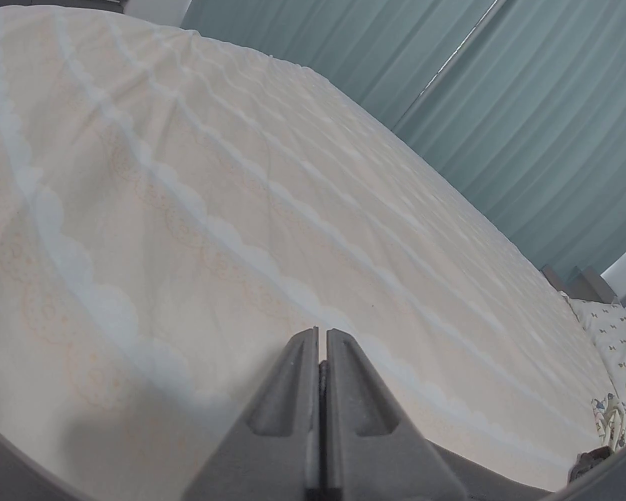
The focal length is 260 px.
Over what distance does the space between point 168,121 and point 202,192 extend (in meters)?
0.085

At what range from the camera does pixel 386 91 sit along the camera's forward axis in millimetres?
1148

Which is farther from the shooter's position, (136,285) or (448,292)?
(448,292)

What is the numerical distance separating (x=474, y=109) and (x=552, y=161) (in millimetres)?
521

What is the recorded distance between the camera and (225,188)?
6.72 inches

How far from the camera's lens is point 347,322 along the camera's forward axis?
0.517 ft

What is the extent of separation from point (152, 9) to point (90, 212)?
6.724 feet

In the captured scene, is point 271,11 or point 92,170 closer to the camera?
point 92,170

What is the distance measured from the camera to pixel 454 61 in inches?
37.06

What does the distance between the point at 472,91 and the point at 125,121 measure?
1423 mm

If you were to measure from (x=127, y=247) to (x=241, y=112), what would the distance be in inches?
8.90

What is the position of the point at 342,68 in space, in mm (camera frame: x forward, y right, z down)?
(1170, 158, -970)

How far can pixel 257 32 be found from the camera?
4.015 feet

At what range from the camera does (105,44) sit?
0.577ft

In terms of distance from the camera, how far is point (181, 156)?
0.537 feet

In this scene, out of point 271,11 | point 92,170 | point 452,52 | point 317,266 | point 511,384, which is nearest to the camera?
point 92,170

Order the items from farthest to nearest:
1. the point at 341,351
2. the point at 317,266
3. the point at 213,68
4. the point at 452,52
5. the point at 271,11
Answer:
1. the point at 271,11
2. the point at 452,52
3. the point at 213,68
4. the point at 317,266
5. the point at 341,351

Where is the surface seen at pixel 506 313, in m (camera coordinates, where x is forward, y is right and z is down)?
(0.336, 0.289, 0.107)

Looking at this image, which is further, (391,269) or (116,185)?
(391,269)

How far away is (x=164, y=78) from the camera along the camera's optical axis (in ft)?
0.694

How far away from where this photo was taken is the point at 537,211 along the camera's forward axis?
3.750 ft

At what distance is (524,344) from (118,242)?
466mm

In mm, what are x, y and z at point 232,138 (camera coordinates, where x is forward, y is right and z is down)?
(219, -76, -102)
